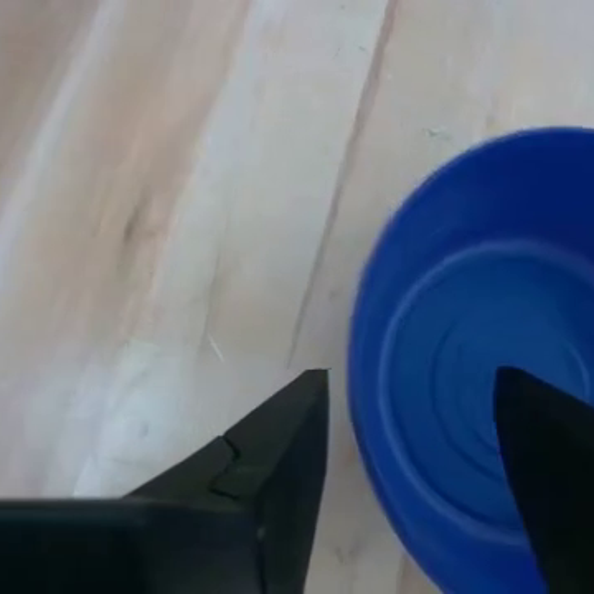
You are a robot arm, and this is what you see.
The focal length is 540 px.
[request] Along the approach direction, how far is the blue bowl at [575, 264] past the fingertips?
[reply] 52 millimeters
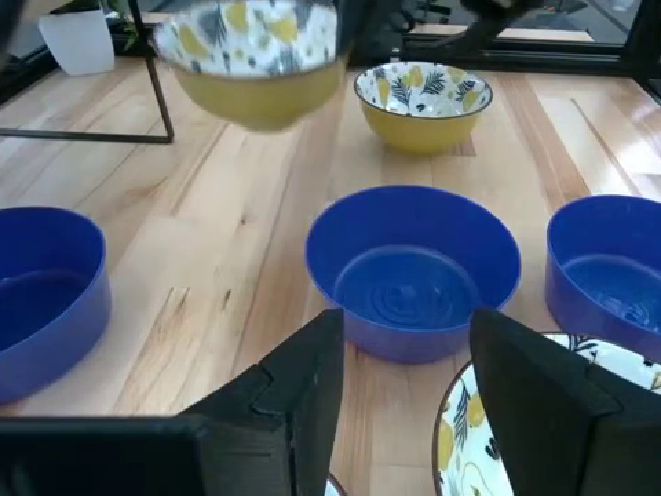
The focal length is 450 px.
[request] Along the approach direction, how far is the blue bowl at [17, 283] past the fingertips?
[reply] 156 millimeters
